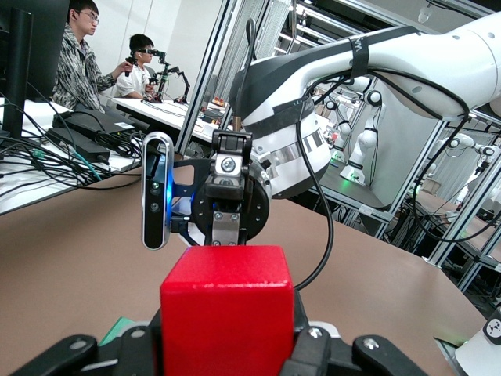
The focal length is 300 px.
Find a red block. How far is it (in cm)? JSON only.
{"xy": [227, 297], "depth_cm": 11.3}
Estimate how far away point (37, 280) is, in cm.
44.9
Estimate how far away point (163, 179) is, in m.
0.30
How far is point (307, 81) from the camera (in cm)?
38.9
